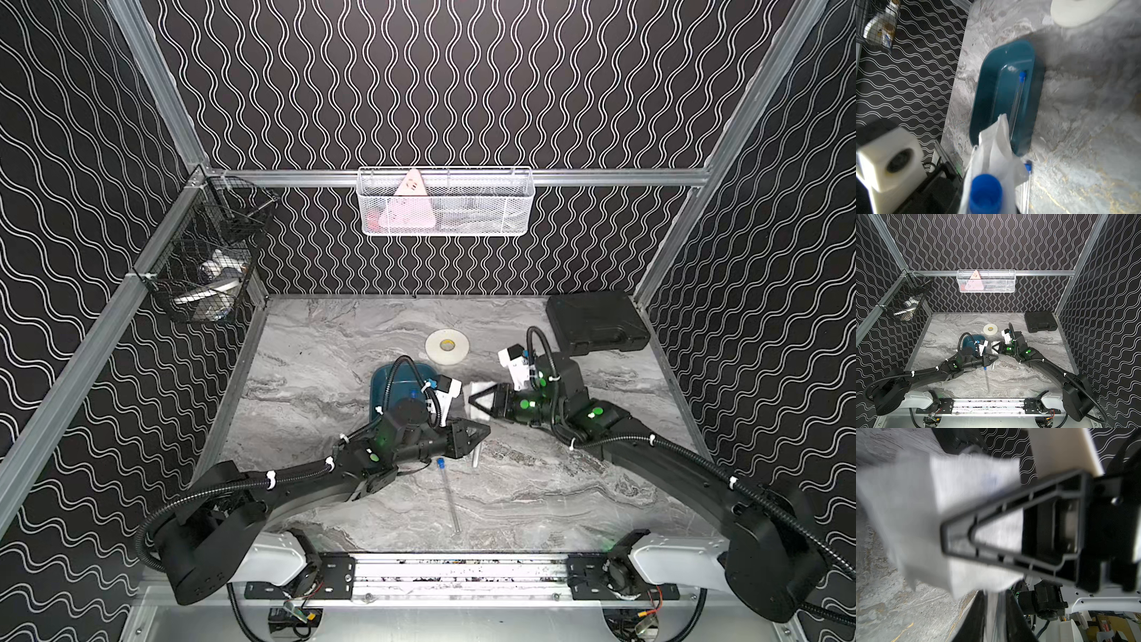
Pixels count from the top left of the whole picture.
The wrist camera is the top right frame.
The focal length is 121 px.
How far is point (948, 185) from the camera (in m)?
0.132
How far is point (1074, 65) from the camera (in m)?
0.220
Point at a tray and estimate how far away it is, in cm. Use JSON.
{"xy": [986, 94], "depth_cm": 35.2}
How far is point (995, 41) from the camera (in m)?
0.414
